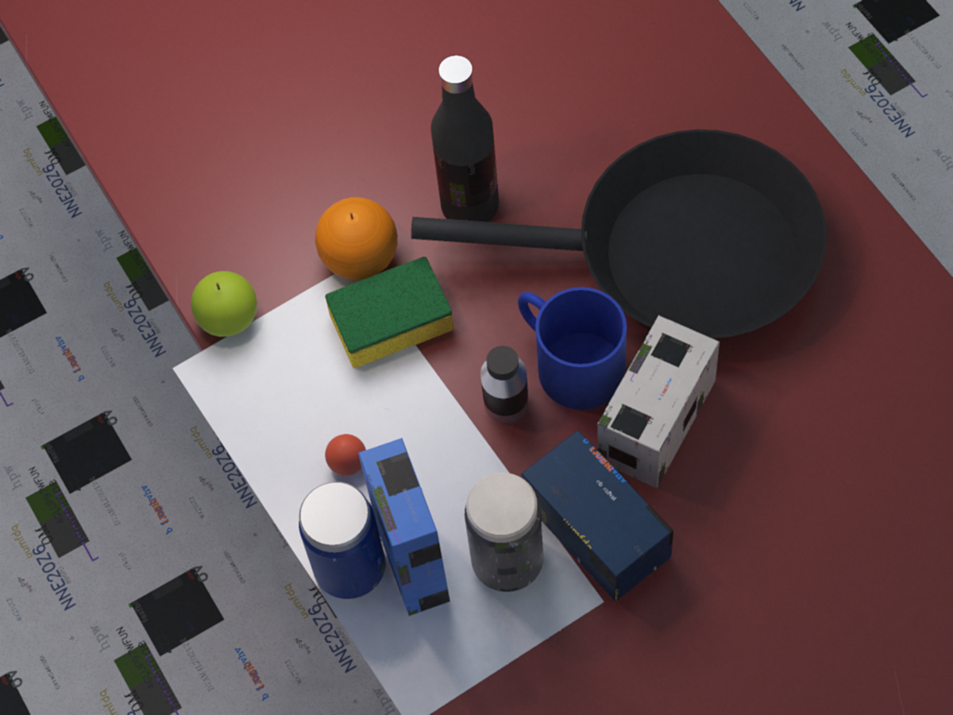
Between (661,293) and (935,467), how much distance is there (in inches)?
12.41

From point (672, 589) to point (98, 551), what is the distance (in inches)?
46.19

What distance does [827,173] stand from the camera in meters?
2.05

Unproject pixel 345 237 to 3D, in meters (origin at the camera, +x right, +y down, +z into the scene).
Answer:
(-0.128, -0.117, 1.963)

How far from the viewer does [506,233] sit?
77.66 inches

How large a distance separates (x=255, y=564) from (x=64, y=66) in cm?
85.8

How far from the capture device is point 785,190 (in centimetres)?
201.9

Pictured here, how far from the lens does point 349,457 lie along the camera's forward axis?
6.208 feet

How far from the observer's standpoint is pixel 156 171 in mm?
2098

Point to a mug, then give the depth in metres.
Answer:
[578, 341], 1.973 metres

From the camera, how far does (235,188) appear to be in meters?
2.08

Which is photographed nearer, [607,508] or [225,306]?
[607,508]

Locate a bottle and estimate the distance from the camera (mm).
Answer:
(464, 148), 1920 mm

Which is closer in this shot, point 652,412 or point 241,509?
point 652,412

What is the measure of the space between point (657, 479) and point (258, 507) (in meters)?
1.04

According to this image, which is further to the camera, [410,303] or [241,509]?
[241,509]

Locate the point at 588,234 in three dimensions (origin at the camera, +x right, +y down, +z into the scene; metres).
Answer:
(0.110, -0.121, 1.989)

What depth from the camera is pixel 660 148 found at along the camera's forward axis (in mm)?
2036

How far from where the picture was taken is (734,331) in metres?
1.94
